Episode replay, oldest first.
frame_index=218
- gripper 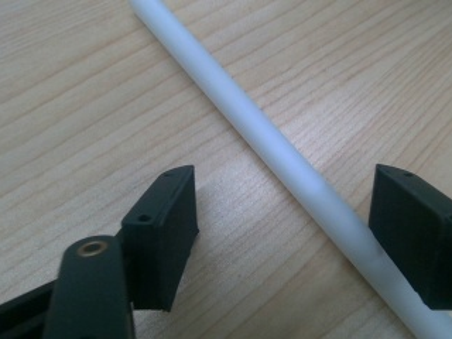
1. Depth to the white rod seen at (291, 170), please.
around 111 mm
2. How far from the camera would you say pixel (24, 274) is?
around 111 mm
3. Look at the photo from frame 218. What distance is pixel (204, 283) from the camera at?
around 108 mm
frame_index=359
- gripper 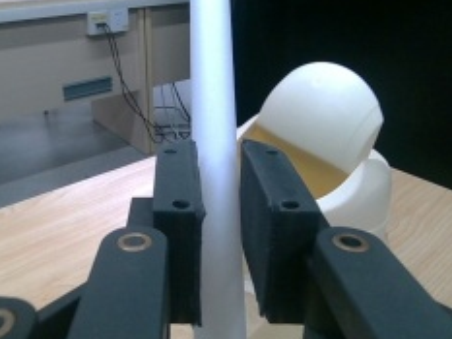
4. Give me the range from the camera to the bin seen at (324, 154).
around 296 mm
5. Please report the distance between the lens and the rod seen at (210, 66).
around 112 mm
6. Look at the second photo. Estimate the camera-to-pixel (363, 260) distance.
around 70 mm
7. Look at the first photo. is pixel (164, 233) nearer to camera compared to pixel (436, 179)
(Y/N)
Y
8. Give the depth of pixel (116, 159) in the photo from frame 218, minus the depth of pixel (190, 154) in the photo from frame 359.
26 mm
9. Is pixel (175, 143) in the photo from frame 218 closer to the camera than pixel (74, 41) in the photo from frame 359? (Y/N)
Y
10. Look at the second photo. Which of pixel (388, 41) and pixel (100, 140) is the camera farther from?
pixel (100, 140)
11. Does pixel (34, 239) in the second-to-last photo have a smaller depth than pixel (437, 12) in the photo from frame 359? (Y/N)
Y
